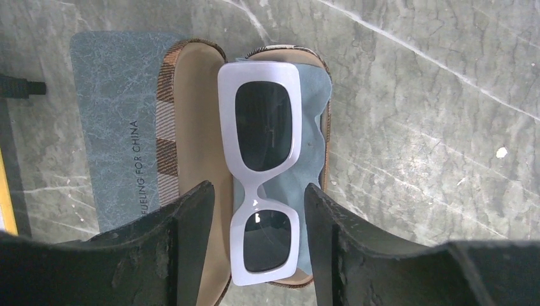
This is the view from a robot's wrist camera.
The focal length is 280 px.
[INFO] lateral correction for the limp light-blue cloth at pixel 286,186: Right.
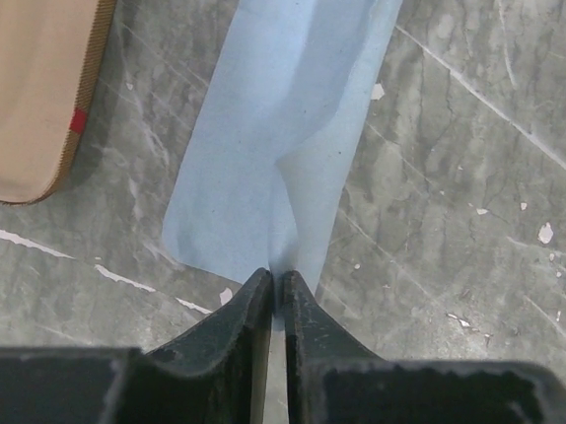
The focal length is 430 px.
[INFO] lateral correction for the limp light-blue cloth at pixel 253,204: Left.
